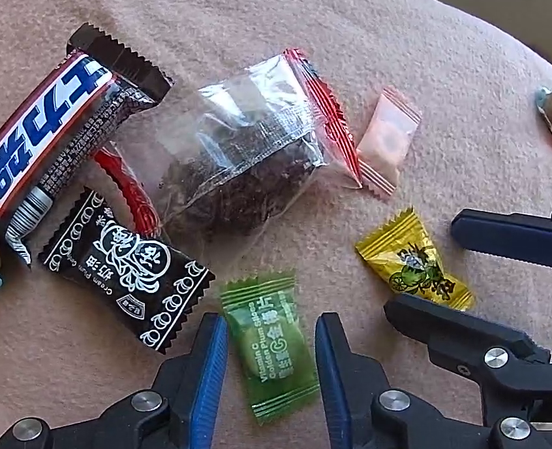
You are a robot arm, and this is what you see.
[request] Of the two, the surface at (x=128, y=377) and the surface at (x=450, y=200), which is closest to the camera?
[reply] The surface at (x=128, y=377).
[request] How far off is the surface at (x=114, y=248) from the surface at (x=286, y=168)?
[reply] 5.5 centimeters.
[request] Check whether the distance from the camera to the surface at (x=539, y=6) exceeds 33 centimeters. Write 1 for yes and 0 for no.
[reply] 1
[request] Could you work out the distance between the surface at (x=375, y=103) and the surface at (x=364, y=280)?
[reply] 7.4 centimeters.
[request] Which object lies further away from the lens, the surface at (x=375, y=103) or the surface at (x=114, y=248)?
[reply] The surface at (x=375, y=103).
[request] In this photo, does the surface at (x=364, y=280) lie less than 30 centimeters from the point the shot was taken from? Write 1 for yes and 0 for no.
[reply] 1
